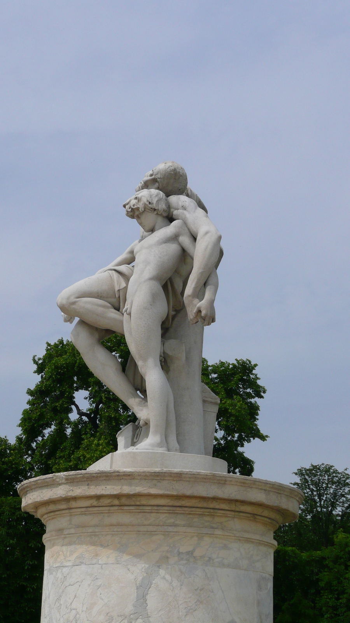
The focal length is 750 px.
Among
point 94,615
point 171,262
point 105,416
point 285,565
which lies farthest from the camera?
point 285,565

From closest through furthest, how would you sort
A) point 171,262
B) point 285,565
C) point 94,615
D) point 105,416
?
point 94,615 < point 171,262 < point 105,416 < point 285,565

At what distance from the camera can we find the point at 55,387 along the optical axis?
75.6 feet

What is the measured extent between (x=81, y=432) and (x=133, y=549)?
17.9 m

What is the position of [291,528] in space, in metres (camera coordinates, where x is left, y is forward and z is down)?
(-5.29, 34.12, 9.87)

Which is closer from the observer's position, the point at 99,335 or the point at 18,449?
the point at 99,335

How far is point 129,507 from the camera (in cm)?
497

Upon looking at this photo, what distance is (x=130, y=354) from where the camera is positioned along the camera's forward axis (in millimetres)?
5969

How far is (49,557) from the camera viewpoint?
5402 mm

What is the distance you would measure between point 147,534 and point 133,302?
1735 millimetres

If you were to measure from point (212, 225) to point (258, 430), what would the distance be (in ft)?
58.3

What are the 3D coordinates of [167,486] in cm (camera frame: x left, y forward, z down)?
(5, 488, 114)

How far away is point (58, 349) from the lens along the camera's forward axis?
23.7 m

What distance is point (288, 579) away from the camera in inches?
1077

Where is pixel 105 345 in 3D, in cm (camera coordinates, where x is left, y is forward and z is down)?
(200, 2156, 98)

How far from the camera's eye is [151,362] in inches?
221

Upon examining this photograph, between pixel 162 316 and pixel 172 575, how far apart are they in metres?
1.91

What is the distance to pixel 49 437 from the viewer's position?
2236 cm

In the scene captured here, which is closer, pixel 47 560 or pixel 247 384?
pixel 47 560

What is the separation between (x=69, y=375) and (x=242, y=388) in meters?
5.60

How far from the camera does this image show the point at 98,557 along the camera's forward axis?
5004 millimetres

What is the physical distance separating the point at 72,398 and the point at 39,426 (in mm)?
1375

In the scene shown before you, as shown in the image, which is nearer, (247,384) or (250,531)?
(250,531)
